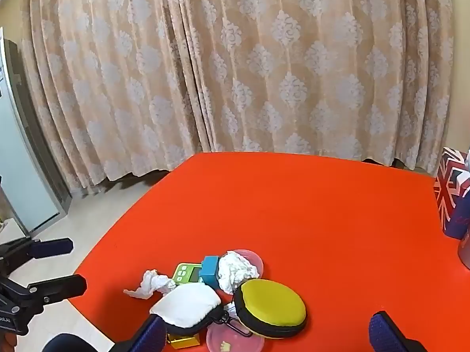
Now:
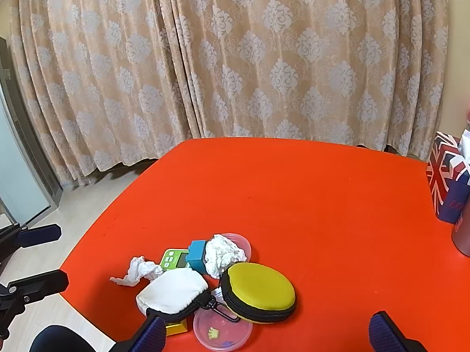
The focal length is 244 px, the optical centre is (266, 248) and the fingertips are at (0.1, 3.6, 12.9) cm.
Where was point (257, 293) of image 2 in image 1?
[269, 309]
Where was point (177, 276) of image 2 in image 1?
[190, 290]
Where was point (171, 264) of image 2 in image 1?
[184, 278]
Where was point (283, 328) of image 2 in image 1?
[294, 343]
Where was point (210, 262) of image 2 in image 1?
[223, 278]
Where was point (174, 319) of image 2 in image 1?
[187, 333]
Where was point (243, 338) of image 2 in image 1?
out of view
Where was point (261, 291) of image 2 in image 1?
[272, 307]
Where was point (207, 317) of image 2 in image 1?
[220, 331]
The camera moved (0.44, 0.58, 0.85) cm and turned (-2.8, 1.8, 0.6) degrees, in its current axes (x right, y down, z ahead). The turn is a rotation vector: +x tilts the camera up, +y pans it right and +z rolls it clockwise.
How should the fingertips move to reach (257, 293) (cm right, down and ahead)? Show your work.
Match in image 1: (269, 309)
Lens distortion: small
Corrected for the turn = (269, 309) rotated by (2.8, -1.8, -0.6) degrees = (262, 296)
Disparity in x = 262 - 257 = 5 px, too small to triangulate
Depth by eye ~ 22.3 cm
Right of the camera ~ -0.8 cm
Down from the camera ~ 4.3 cm
From the fingertips = (right, down, depth) - fingertips = (-0.8, 4.3, 22.3) - (0.1, 3.6, 12.9) = (-0.9, 0.7, 9.4) cm
Between the fingers? no
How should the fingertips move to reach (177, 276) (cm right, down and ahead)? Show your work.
Match in image 1: (190, 290)
Lens distortion: small
Corrected for the turn = (190, 290) rotated by (2.8, -1.8, -0.6) degrees = (182, 279)
Disparity in x = 182 - 177 = 5 px, too small to triangulate
Depth by eye ~ 27.8 cm
Right of the camera ~ -10.6 cm
Down from the camera ~ 3.4 cm
From the fingertips = (right, down, depth) - fingertips = (-10.6, 3.4, 27.8) - (0.1, 3.6, 12.9) = (-10.7, -0.2, 14.9) cm
Between the fingers? no
